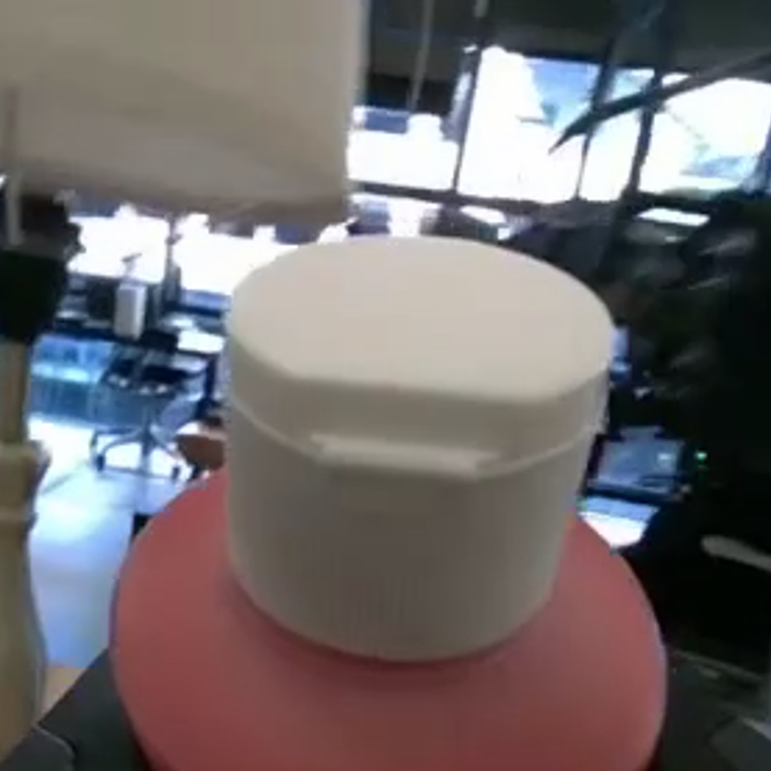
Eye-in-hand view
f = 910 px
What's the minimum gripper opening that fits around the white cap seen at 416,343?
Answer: 0.025m
